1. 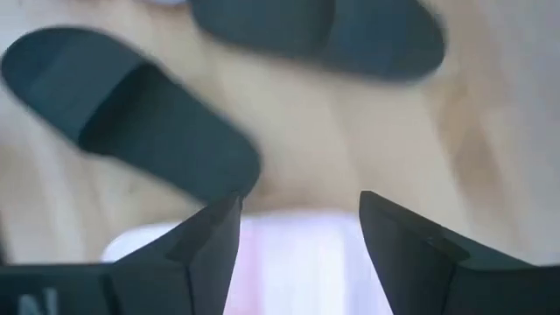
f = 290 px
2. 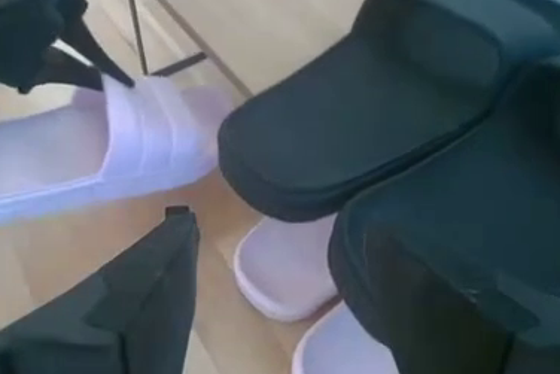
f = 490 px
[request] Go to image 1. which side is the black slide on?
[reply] Left
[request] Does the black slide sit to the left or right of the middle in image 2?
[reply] Right
